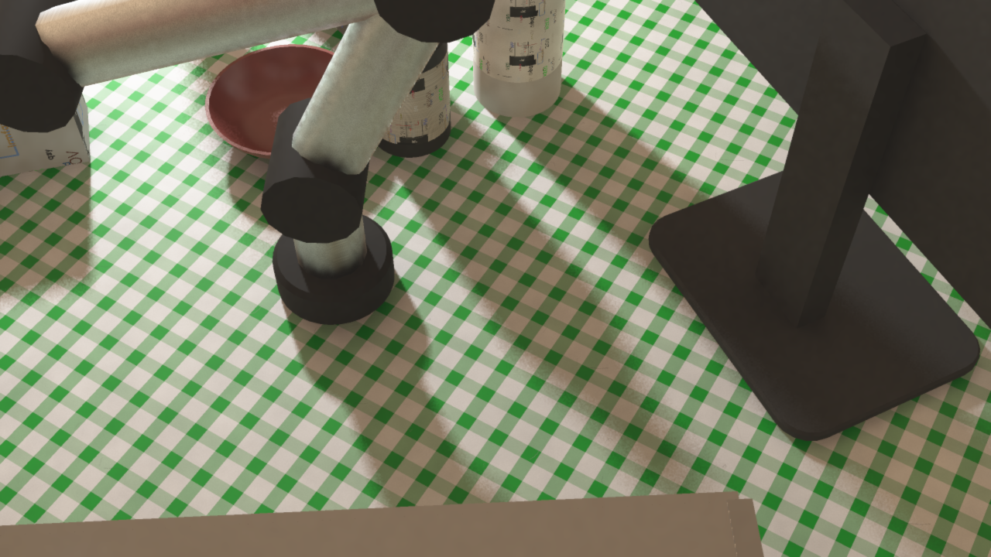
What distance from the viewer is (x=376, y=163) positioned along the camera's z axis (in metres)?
1.01

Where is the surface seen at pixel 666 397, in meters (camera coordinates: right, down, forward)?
(0.122, 0.084, 0.868)

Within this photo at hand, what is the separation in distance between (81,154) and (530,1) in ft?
1.27

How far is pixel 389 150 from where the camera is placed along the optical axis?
1.01m

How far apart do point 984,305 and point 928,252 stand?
0.05 metres

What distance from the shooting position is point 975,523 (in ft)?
2.65

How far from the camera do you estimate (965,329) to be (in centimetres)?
89.2

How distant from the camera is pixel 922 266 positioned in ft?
3.09

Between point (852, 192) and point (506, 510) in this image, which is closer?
point (506, 510)

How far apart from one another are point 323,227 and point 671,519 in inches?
17.27

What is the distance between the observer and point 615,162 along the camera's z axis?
1008 millimetres

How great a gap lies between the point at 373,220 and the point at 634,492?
1.008 feet

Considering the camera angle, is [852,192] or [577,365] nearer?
[852,192]

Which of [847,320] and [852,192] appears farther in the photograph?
[847,320]

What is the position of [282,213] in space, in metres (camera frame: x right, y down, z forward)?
(-0.142, -0.044, 0.816)

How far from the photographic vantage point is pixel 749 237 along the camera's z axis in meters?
0.95

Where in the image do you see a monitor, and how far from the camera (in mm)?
(848, 145), 750 mm

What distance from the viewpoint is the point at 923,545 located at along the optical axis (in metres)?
0.80
